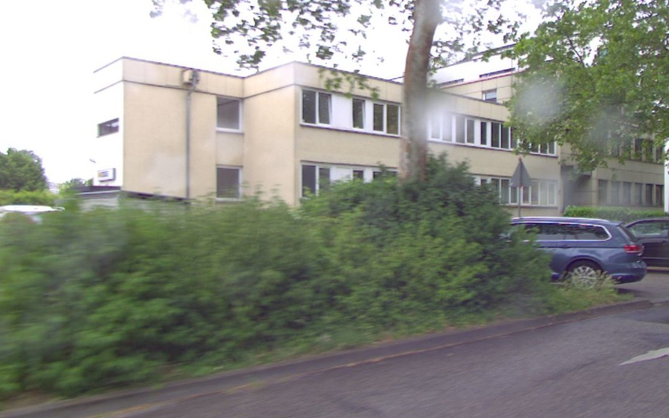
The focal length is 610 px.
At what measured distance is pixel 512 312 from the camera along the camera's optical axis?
8635 millimetres

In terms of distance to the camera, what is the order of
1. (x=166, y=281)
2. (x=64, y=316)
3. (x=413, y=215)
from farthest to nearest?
(x=413, y=215) → (x=166, y=281) → (x=64, y=316)

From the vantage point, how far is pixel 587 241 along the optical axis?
1193cm

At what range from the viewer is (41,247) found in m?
5.29

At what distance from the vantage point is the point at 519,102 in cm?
2045

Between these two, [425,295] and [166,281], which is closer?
[166,281]

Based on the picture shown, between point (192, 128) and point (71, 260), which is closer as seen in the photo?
point (71, 260)

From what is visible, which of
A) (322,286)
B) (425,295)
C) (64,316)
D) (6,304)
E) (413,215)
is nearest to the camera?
(6,304)

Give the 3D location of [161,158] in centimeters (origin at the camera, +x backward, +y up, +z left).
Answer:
(-2353, 185, 664)

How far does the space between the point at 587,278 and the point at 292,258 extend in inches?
242

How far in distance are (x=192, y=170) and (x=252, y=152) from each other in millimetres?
2634

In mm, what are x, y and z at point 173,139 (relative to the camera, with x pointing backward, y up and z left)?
(-23868, 2606, 6283)

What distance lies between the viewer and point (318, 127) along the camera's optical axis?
2384cm

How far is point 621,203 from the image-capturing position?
37973 millimetres

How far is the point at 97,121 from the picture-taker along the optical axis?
2462 cm

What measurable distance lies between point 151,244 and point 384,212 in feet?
16.2

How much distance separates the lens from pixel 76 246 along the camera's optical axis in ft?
17.2

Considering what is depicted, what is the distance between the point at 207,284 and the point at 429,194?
4.48 m

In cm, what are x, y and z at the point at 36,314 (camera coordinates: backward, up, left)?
(-492, -82, 240)

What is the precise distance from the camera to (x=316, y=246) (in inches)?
298

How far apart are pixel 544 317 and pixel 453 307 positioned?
59.8 inches

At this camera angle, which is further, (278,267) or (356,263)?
(356,263)

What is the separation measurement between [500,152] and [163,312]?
89.5 ft
